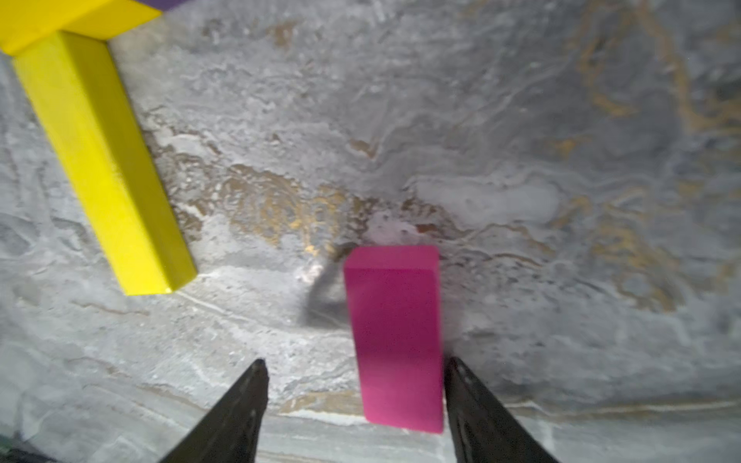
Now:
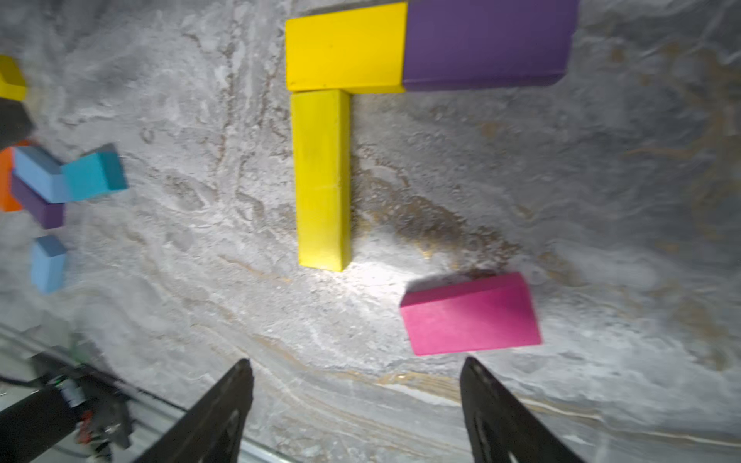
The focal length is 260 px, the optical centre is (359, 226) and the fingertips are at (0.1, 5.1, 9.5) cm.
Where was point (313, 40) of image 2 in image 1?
out of view
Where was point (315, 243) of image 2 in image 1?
[131, 263]
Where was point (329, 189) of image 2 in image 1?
[110, 185]
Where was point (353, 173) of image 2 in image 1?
[154, 156]
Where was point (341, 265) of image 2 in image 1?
[170, 284]
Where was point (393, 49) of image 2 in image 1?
out of view
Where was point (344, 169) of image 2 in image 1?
[133, 152]
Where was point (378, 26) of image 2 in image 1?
out of view
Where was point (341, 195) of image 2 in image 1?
[128, 189]
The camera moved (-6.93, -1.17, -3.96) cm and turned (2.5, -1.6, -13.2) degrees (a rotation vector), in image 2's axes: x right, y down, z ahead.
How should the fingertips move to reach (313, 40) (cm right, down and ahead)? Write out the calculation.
Match in image 1: out of view, so can't triangulate
Depth ≈ 12.6 cm
Right of the camera ≈ -2.2 cm
Down from the camera ≈ -8.4 cm
Offset = (right, down, depth) - fingertips = (-2.2, -8.4, 12.6) - (0.1, 5.1, 9.5) = (-2.3, -13.5, 3.1) cm
If I closed now, would that point be between the fingertips? no
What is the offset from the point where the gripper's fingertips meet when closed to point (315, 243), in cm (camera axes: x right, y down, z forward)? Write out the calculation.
Match in image 1: (131, 263)
Lens distortion: small
Corrected for the turn = (131, 263) rotated by (-2.5, 1.6, 13.2) degrees = (139, 222)
Shift in x = 139 - 315 = -176 px
Pixels from centre = 139 - 359 = -220 px
Depth = (focal length * move right - pixels from centre * move ahead) / shift = (260 * (-6.93) - (-220) * (-3.96)) / (-176) = (-1801.8 - 871.2) / (-176) = -2673 / (-176) = 15.2 cm
Right of the camera = (x - centre x) * depth / focal length = (315 - 359) * 15.2 / 260 = -2.6 cm
Down from the camera = (y - centre y) * depth / focal length = (243 - 226) * 15.2 / 260 = 1.0 cm
Offset = (right, down, depth) - fingertips = (-2.6, 1.0, 15.2) - (0.1, 5.1, 9.5) = (-2.7, -4.1, 5.7) cm
If I closed now, would that point be between the fingertips? no
